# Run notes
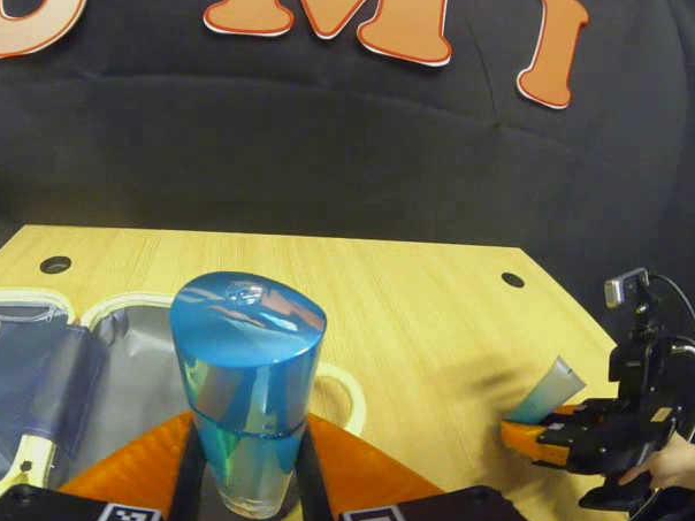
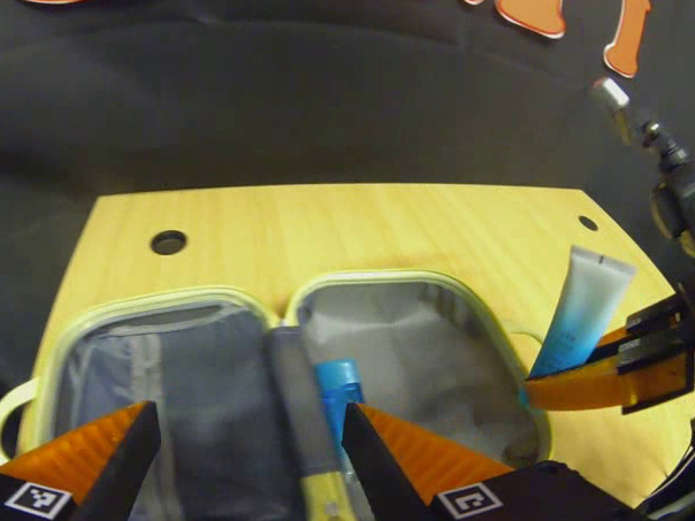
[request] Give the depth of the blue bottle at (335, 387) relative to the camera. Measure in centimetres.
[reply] 28.9cm
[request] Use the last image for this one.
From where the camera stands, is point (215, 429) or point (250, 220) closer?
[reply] point (215, 429)
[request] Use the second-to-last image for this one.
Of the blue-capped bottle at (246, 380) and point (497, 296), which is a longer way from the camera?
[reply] point (497, 296)
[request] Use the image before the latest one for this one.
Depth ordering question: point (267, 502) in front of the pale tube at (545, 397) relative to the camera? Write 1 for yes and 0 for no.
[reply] 1
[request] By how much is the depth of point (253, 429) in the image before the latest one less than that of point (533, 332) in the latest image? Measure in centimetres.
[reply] 36.7cm
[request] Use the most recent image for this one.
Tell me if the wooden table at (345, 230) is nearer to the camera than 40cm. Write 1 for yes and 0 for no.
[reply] 0
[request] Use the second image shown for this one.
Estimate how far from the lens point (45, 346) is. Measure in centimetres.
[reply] 30.6cm
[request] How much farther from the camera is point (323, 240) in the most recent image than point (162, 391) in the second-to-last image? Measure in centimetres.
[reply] 22.1cm
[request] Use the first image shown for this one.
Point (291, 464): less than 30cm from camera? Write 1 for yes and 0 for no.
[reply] 1
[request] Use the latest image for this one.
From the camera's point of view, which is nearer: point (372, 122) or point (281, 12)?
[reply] point (281, 12)
